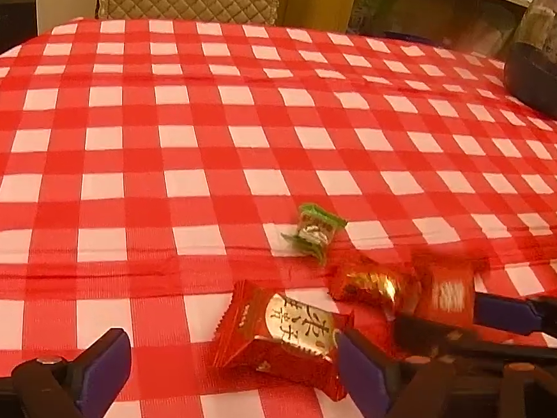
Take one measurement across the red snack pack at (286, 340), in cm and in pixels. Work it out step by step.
Actual size ≈ 3.6 cm
Endpoints: (277, 375), (297, 301)
Size in the image = √((297 − 277)² + (375 − 301)²) = 77 px
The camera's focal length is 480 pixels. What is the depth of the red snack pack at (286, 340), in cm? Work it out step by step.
Distance = focal length × actual size / size in the image = 480 × 3.6 / 77 = 22.4 cm
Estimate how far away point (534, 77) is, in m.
0.496
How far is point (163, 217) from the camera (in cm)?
28.5
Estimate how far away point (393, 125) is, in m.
0.409
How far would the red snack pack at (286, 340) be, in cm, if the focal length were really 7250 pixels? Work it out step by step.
Distance = focal length × actual size / size in the image = 7250 × 3.6 / 77 = 339.0 cm
